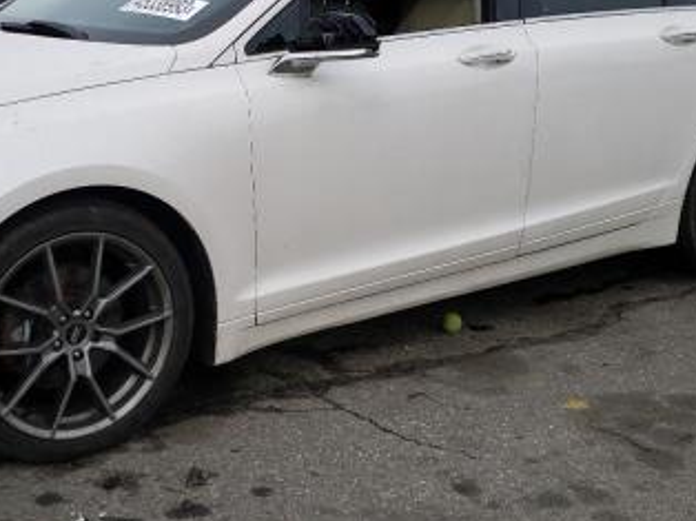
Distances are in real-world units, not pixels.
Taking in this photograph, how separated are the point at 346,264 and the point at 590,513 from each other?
1.06 meters

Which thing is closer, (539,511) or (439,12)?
(539,511)

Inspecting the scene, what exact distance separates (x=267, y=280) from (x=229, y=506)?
74 cm

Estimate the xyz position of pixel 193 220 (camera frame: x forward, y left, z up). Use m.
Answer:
(3.26, 0.44, 0.11)

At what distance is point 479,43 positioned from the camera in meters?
3.99

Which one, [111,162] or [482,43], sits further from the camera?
[482,43]

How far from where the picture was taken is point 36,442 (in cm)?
311

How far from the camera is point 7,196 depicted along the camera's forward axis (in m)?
2.86

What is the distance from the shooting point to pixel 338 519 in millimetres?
2988

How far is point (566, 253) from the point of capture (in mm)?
4442

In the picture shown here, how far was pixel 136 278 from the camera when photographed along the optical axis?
126 inches

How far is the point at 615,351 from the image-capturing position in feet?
14.1

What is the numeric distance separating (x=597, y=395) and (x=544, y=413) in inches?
10.3

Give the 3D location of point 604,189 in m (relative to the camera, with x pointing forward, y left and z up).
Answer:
(4.47, -0.96, 0.27)

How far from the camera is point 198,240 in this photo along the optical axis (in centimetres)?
331

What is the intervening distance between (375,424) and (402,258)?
22.8 inches

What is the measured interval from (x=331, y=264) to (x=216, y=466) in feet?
2.49

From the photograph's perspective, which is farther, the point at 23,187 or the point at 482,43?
the point at 482,43

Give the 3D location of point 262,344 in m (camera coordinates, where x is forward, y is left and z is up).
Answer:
(3.60, 0.27, -0.26)

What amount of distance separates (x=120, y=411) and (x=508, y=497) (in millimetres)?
1089

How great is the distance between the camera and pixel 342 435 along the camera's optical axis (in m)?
3.47
